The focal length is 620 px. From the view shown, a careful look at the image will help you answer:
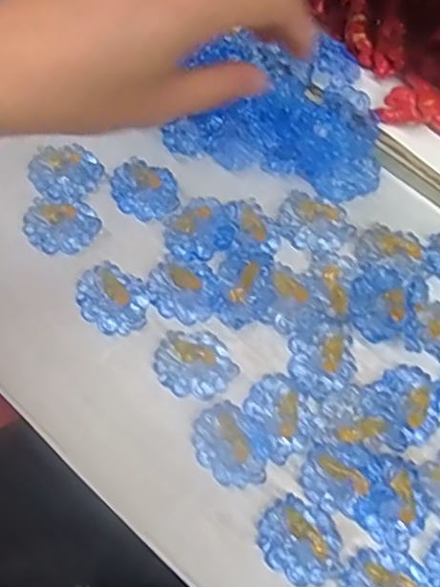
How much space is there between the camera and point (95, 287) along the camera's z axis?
0.305 m

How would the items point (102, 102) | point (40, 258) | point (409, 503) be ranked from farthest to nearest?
1. point (40, 258)
2. point (409, 503)
3. point (102, 102)

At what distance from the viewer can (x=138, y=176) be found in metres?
0.322

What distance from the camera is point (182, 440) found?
0.948ft

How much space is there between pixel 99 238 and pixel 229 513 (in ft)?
0.477

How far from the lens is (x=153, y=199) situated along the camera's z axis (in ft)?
1.054

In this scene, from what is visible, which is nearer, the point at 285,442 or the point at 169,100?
the point at 169,100

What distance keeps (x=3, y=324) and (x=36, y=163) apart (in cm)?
8.6

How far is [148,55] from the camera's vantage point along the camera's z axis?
0.661 feet

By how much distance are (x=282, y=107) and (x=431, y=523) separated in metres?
0.208

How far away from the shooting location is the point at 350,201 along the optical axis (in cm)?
32.7

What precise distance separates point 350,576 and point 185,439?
0.088 meters

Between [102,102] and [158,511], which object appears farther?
[158,511]

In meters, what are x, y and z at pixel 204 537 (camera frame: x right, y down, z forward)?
(-0.007, 0.105, 0.277)

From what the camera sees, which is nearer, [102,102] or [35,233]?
[102,102]

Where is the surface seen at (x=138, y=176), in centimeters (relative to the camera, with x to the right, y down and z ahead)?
(-4.3, -6.2, 32.2)

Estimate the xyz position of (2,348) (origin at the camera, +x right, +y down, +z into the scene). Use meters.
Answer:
(-0.105, 0.026, 0.298)

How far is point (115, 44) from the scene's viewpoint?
0.634ft

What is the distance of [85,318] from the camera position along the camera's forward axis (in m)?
0.303

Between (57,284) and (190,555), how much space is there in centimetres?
13.9

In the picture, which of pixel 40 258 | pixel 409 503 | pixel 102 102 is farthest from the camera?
pixel 40 258

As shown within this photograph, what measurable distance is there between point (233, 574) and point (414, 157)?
0.214m

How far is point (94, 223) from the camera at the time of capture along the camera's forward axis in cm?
31.6
